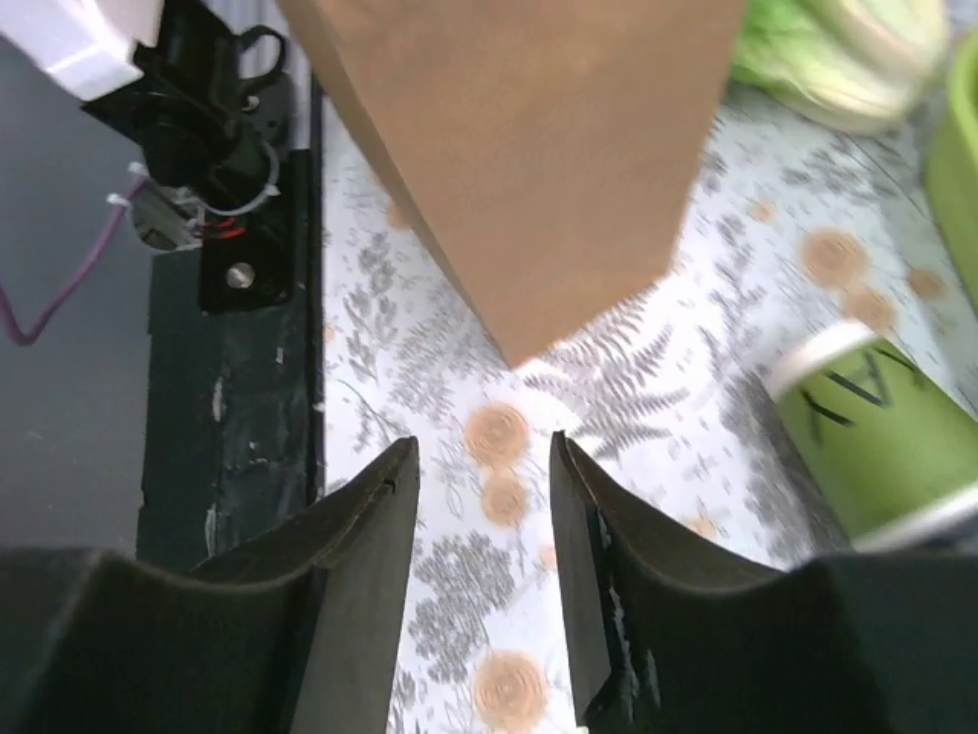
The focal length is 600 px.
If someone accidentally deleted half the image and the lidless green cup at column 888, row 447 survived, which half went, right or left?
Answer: Left
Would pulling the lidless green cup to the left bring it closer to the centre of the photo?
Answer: Yes
